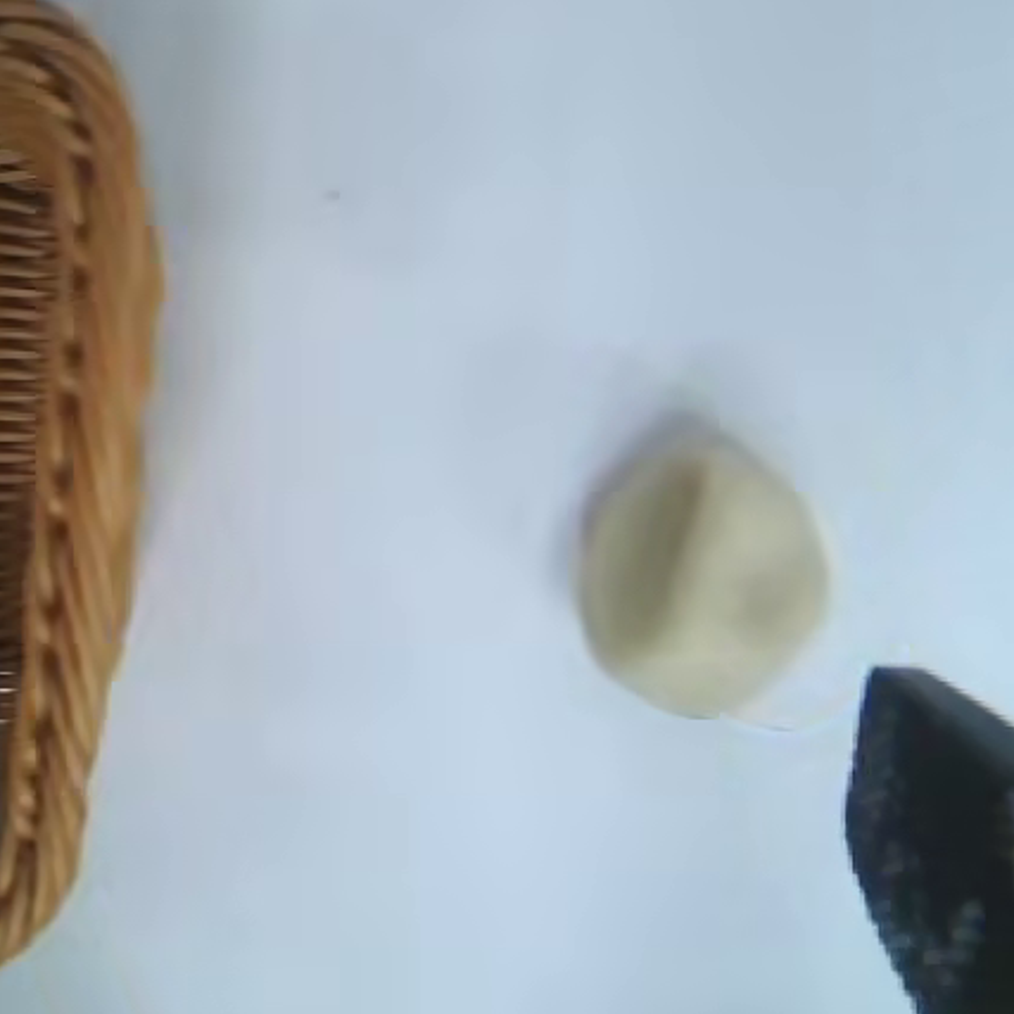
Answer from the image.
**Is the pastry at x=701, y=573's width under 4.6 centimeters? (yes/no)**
no

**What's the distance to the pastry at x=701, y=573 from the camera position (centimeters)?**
28.2 centimeters

